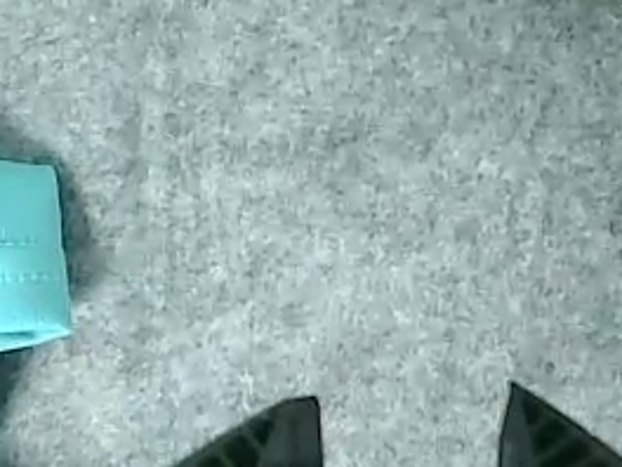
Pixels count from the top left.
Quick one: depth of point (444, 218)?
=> 21.9 centimeters
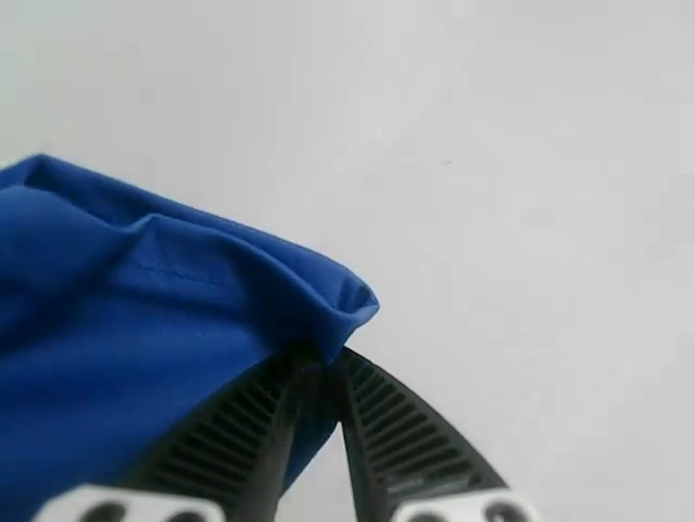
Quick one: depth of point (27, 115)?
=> 40.9 centimeters
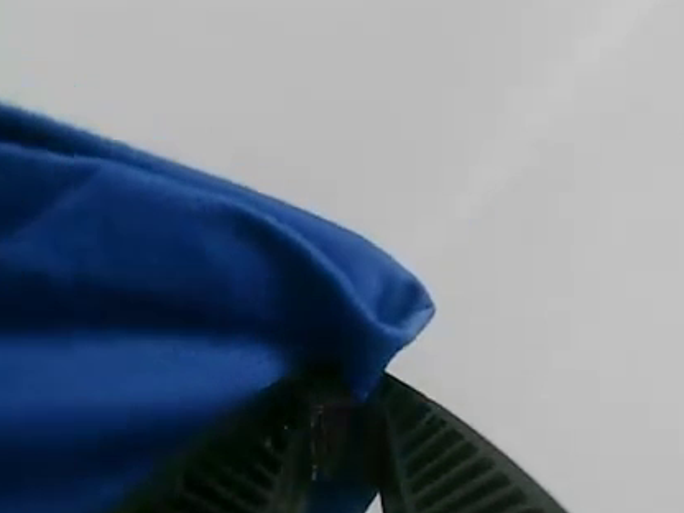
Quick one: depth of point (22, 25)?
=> 47.5 centimeters
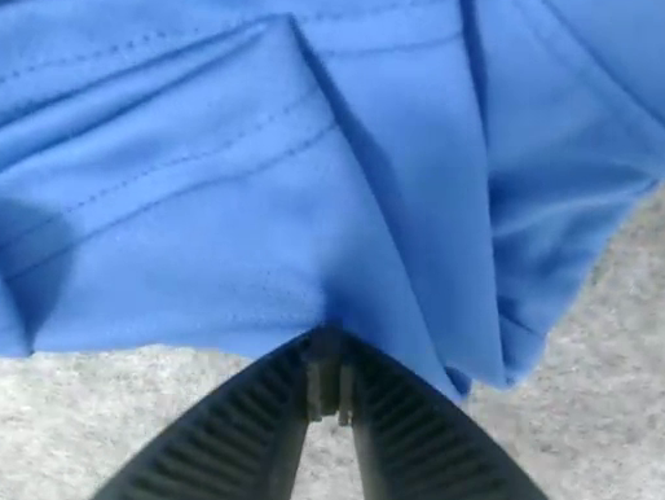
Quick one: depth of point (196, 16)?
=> 10.5 centimeters
